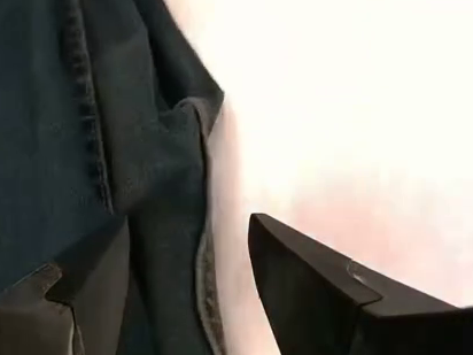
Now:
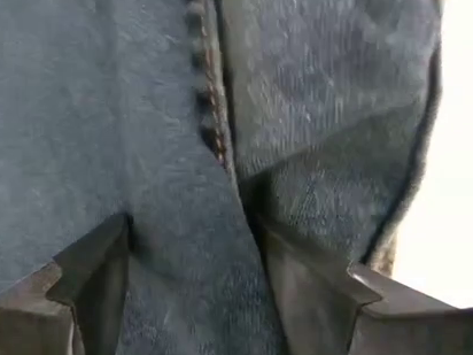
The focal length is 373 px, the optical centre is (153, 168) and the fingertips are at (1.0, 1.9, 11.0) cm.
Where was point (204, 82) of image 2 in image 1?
[93, 158]
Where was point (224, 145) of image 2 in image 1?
[106, 194]
